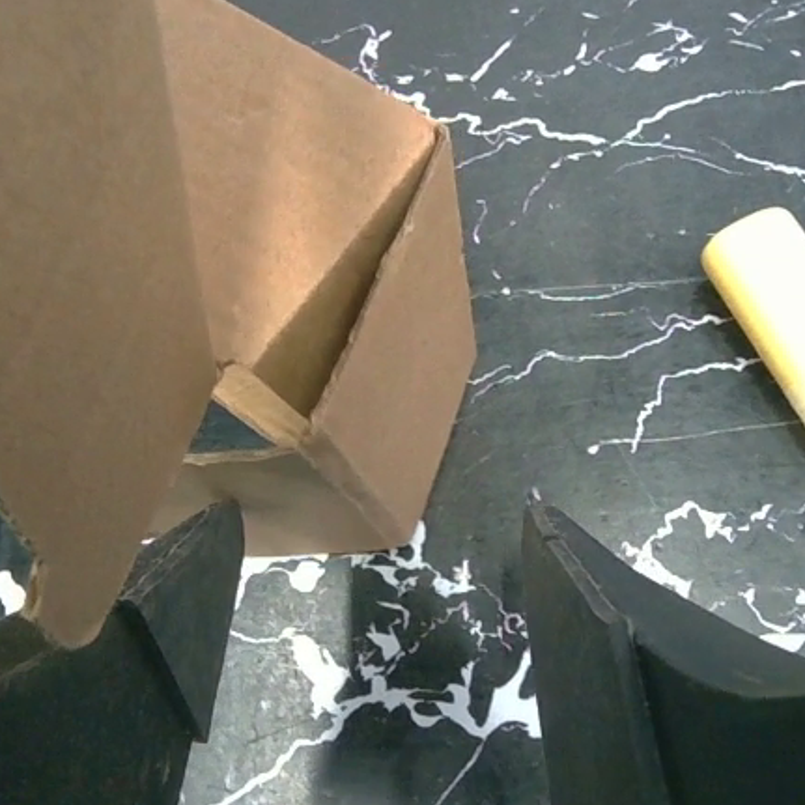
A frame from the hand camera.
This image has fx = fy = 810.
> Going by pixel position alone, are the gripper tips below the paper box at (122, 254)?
Yes.
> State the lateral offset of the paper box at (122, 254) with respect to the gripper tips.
Around 2 cm to the left.
